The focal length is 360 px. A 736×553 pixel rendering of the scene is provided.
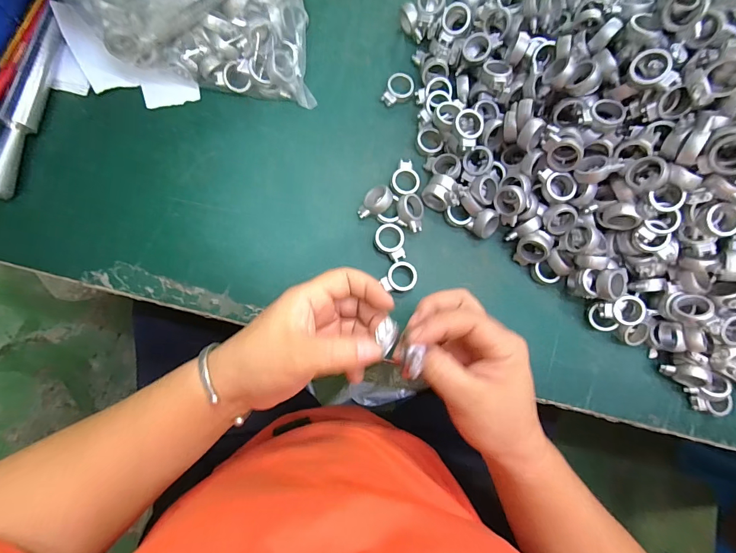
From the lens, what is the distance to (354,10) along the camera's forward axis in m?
0.361

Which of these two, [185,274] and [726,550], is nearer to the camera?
[185,274]

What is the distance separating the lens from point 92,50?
313mm

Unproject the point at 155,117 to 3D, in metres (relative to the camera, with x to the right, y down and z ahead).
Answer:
(-0.190, -0.142, 0.323)

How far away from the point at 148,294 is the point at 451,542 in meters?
0.285

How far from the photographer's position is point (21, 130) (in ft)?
0.962

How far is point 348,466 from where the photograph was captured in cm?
28.6

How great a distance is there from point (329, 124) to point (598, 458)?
1198mm

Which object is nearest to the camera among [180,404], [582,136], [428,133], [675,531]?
[180,404]

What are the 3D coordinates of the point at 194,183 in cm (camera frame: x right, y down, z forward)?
(-15.3, -8.2, 31.8)

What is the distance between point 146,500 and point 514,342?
259 mm

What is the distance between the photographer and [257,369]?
0.217m

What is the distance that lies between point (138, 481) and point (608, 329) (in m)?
0.378

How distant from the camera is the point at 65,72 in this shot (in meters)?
0.312

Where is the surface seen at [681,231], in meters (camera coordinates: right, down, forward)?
(0.258, -0.037, 0.297)

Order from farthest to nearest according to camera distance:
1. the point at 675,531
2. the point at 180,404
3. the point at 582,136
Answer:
the point at 675,531
the point at 582,136
the point at 180,404

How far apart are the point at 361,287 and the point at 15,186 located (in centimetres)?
30.0

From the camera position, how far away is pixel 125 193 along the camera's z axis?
0.310 meters

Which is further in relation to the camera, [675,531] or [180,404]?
[675,531]

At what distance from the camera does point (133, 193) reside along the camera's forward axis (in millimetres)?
311

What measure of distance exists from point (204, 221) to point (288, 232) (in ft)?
0.240

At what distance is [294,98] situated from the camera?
0.335 m
